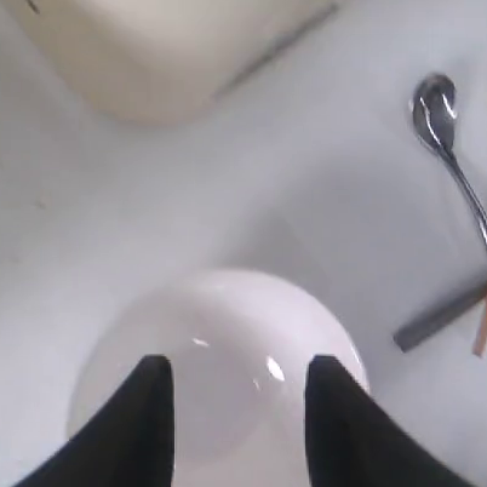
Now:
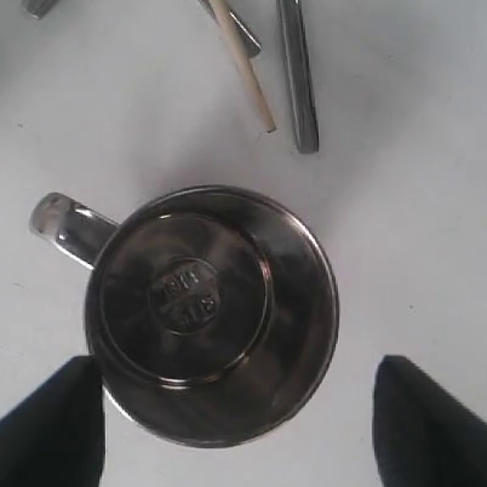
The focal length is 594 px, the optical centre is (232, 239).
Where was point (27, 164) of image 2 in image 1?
hidden
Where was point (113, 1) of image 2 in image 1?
[460, 352]
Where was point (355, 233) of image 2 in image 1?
out of view
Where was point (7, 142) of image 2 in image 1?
hidden
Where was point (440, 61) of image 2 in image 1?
out of view
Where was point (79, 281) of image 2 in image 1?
out of view
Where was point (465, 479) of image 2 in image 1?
on the gripper
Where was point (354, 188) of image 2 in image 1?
out of view
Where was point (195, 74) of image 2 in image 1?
out of view
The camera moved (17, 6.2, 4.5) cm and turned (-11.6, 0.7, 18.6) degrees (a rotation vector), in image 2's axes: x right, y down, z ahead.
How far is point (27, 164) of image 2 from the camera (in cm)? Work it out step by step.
Match in image 1: hidden, so can't triangulate
Depth ≈ 25.8 cm
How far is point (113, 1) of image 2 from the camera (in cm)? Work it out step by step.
Match in image 1: (460, 352)
Lens distortion: small
Without the rotation = (460, 352) rotated by (11.6, -0.7, -18.6) degrees = (455, 156)
Parallax in x = 455 - 113 = 342 px
Pixels from centre = 455 - 232 = 223 px
Depth = (focal length * move right - pixels from centre * move ahead) / parallax = (594 * 17 - 223 * 4.5) / 342 = (10098 - 1003.5) / 342 = 9094.5 / 342 = 26.6 cm
